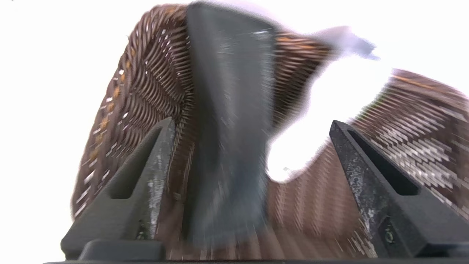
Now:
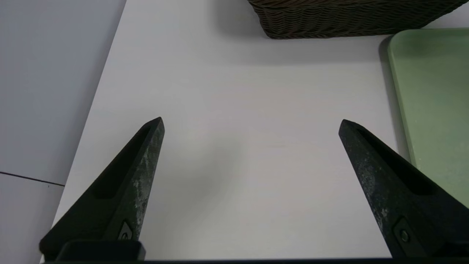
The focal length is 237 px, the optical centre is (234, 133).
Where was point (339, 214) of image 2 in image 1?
out of view
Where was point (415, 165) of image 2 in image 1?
out of view
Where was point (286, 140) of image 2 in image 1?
out of view
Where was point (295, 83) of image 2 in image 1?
out of view
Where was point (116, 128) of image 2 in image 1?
out of view
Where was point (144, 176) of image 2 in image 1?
on the gripper
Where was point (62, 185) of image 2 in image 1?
out of view
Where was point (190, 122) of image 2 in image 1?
out of view
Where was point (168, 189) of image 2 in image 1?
out of view
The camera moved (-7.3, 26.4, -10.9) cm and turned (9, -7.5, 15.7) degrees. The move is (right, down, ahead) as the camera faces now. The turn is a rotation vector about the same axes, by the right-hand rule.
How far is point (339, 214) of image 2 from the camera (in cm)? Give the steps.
Same point in image 1: out of view, so can't triangulate
Depth by eye ~ 25.8 cm
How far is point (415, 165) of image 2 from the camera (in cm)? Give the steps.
Same point in image 1: out of view, so can't triangulate
Depth by eye ~ 26.2 cm
